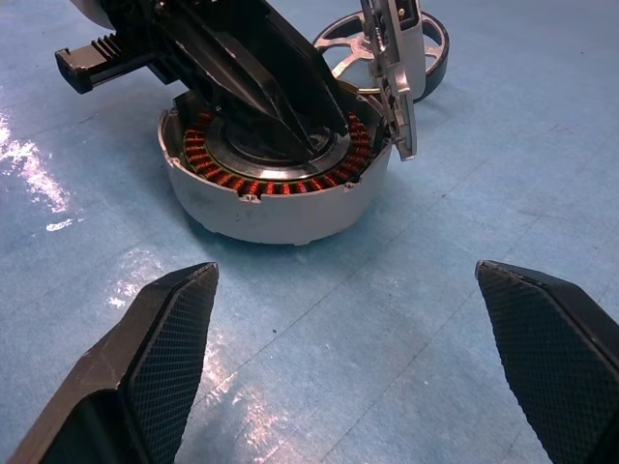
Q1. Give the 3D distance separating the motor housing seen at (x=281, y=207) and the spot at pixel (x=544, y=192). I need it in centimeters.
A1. 13.5 centimeters

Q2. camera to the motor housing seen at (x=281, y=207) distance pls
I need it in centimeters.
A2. 13.4 centimeters

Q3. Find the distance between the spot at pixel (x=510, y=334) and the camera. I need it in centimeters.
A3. 8.6 centimeters

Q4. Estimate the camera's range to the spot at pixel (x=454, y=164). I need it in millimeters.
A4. 198 millimeters

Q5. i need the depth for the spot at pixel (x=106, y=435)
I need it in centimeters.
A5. 5.6 centimeters

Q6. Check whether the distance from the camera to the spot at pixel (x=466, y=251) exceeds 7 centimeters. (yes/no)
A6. yes

